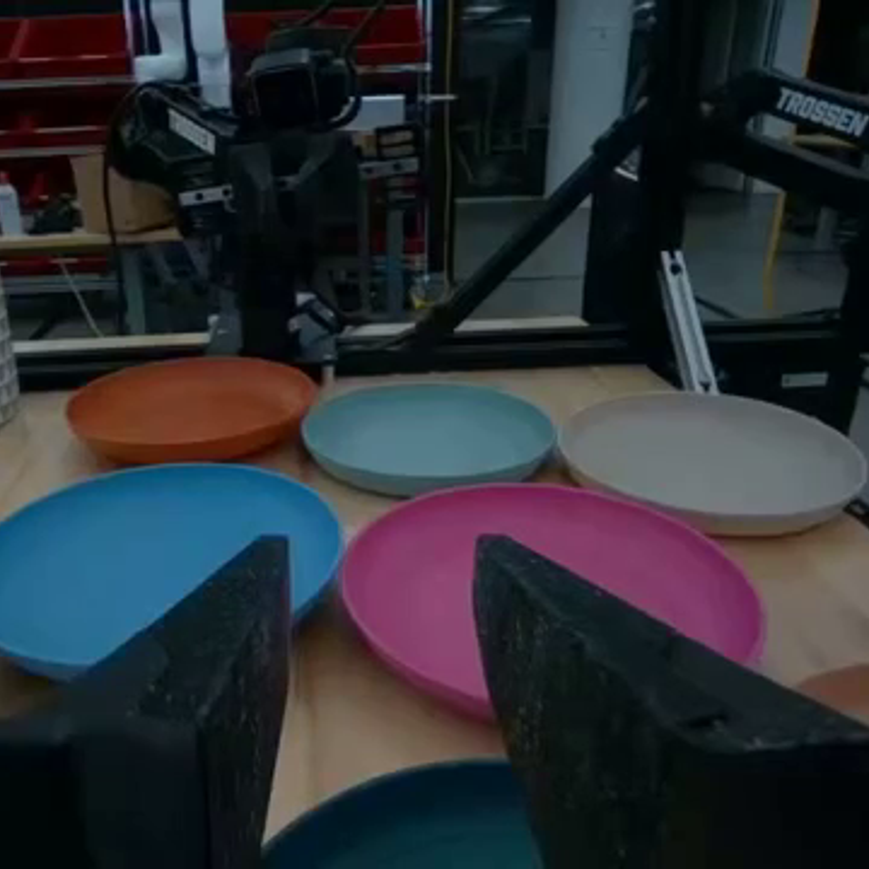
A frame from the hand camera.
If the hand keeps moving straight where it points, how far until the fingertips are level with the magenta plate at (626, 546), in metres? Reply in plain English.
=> The approach depth from the fingertips to the magenta plate at (626, 546) is about 0.29 metres.
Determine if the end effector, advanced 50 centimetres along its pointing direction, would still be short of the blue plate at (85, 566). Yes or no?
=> no
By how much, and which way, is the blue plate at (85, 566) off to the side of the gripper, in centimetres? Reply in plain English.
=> To line the gripper up with the blue plate at (85, 566), it needs to move 15 centimetres left.
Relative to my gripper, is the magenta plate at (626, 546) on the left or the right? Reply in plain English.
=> The lateral correction needed for the magenta plate at (626, 546) is to the right.
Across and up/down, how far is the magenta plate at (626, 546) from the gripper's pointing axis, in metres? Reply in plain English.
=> The alignment correction needed for the magenta plate at (626, 546) in the gripper frame is 0.16 metres right and 0.15 metres down.
